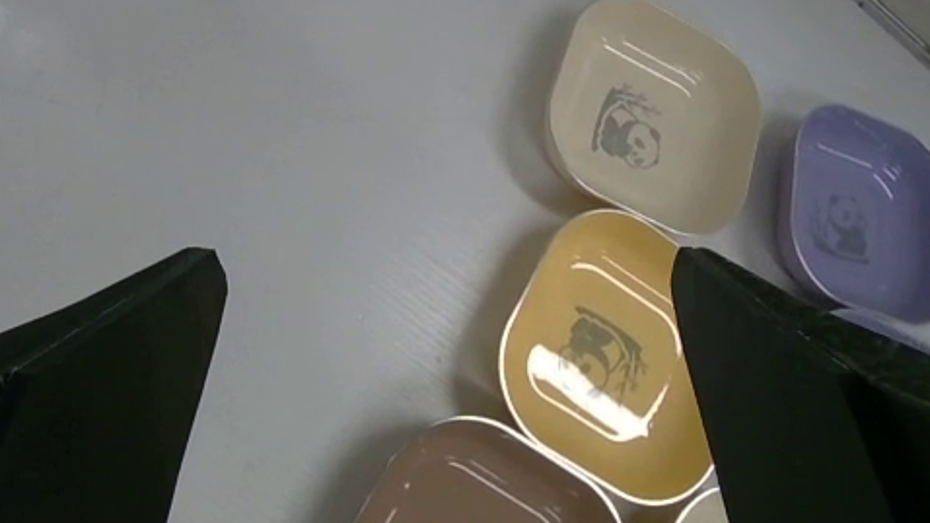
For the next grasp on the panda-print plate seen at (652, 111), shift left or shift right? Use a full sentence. To line up with the panda-print plate seen at (652, 111), the gripper must shift right.
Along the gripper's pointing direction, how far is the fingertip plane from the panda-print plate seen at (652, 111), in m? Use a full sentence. The gripper's remaining advance to be level with the panda-print plate seen at (652, 111) is 0.273 m.
